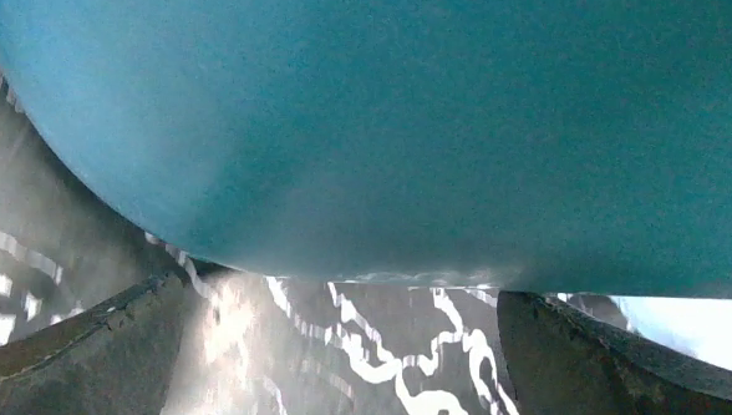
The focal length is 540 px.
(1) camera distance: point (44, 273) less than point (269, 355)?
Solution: Yep.
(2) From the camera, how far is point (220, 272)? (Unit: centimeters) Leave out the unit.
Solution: 21.8
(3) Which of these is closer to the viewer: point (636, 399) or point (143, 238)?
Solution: point (636, 399)
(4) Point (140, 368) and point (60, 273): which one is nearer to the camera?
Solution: point (140, 368)
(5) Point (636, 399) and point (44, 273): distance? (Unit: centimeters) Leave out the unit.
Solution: 18.3
